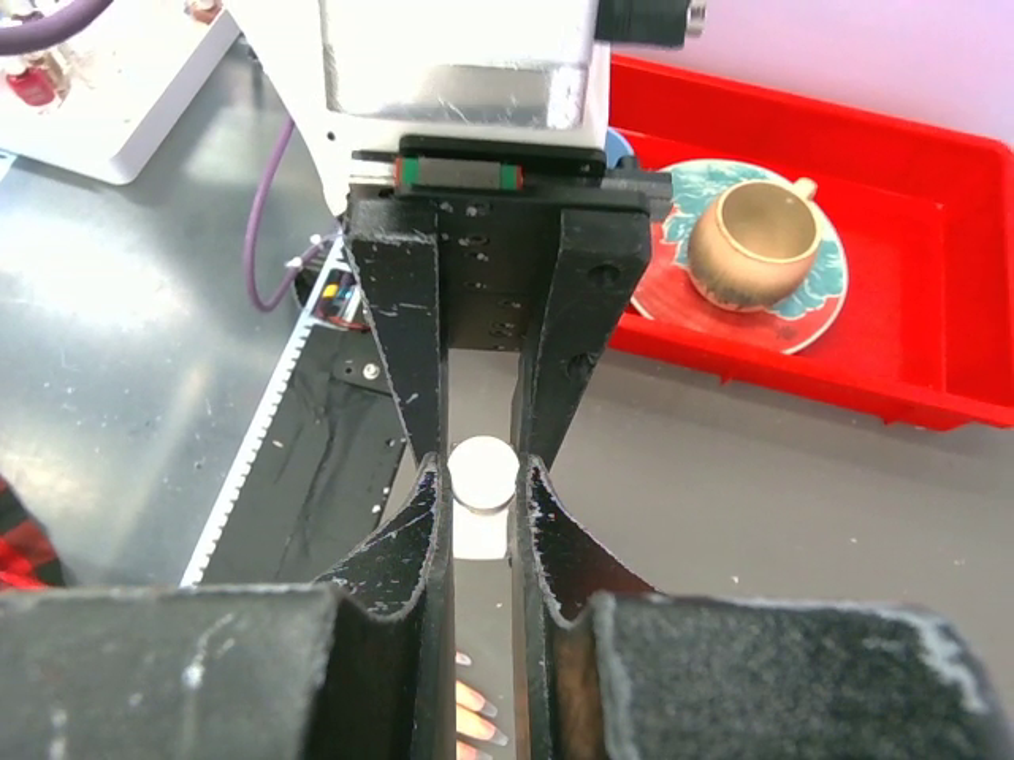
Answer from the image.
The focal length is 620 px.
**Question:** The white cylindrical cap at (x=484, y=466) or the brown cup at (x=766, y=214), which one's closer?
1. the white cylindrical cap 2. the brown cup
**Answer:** 1.

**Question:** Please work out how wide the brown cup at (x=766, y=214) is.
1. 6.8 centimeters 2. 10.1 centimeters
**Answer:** 2.

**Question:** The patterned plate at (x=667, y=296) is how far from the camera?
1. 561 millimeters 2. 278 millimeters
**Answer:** 1.

